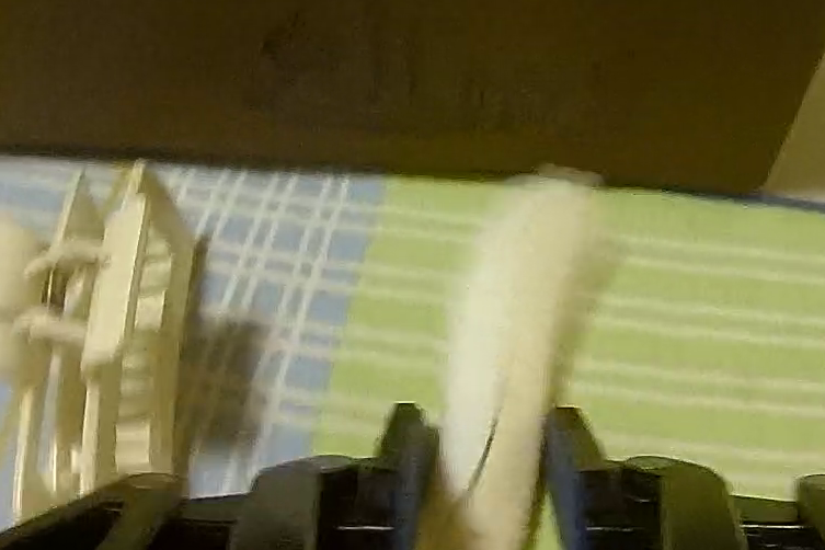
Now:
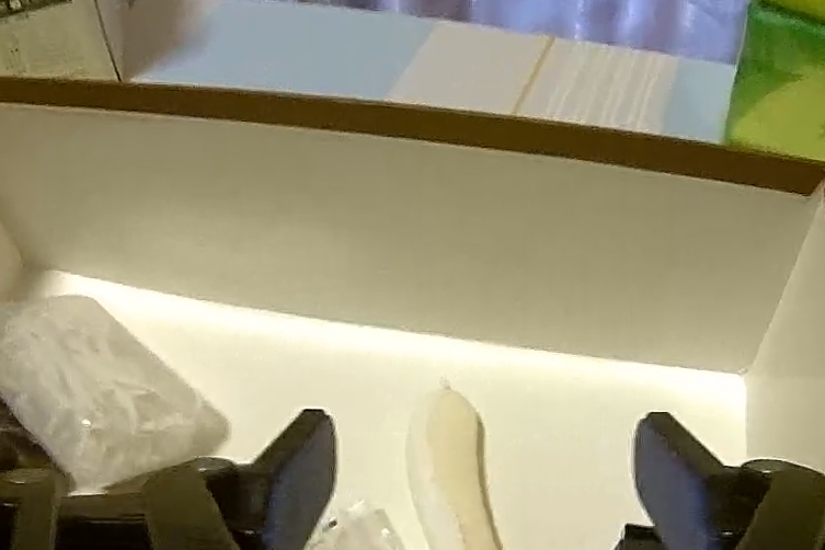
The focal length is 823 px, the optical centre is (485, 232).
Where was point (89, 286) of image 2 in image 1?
out of view
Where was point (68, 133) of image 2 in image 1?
out of view
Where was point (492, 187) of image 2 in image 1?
out of view
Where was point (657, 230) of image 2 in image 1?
out of view
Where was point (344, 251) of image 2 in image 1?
out of view
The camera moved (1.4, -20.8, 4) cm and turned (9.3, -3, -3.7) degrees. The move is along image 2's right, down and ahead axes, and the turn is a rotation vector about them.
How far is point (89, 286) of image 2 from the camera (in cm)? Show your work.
Match in image 1: out of view, so can't triangulate
Depth ≈ 35.0 cm
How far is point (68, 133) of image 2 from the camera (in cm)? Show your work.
Match in image 1: out of view, so can't triangulate
Depth ≈ 28.3 cm
